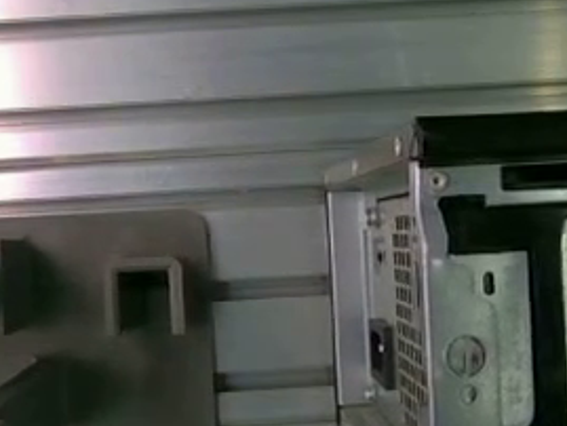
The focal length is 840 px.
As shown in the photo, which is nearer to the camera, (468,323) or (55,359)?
(468,323)

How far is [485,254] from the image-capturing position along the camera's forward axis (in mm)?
200

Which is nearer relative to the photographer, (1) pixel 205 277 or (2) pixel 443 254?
(2) pixel 443 254

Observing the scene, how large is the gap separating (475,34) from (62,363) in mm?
231

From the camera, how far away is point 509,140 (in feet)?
0.66

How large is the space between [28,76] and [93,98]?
3.0 cm

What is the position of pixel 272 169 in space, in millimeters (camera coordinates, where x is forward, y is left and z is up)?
(368, 5, 19)

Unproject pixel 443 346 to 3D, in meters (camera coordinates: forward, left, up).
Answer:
(0.198, -0.037, -0.031)

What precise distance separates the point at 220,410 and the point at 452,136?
0.671 ft

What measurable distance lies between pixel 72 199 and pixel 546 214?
0.22 metres

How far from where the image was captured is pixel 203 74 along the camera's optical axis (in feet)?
1.20

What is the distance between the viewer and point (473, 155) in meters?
0.20

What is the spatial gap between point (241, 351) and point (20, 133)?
136mm

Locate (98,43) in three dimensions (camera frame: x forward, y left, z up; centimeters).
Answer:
(36.2, 8.2, 7.5)

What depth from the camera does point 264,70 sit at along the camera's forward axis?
36.8 cm

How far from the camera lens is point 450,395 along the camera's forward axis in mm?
198

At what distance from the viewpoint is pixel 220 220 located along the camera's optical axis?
0.36 meters

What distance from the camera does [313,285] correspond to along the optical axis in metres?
0.37

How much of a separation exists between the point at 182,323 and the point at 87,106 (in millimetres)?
110

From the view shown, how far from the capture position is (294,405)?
1.198 ft

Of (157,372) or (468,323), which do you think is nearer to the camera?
(468,323)
